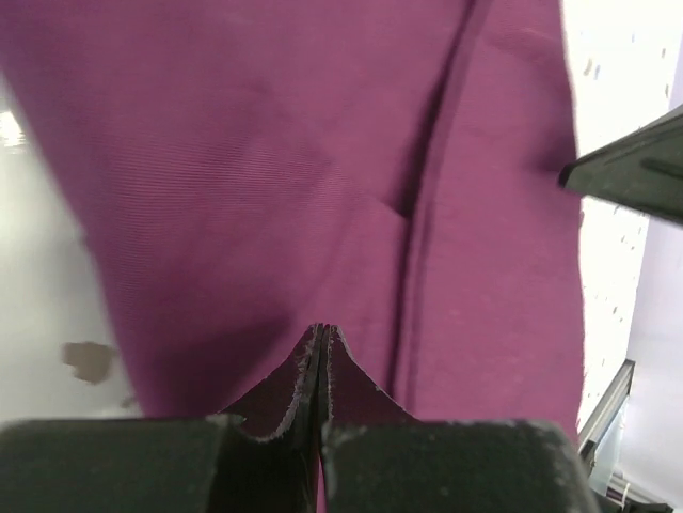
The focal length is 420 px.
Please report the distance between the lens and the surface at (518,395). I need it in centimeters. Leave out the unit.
23.7
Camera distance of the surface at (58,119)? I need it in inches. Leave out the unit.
4.1
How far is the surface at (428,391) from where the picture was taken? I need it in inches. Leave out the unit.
7.5
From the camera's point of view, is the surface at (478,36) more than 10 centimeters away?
yes
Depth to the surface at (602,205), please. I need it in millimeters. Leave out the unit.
436
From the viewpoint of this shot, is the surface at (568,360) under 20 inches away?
yes
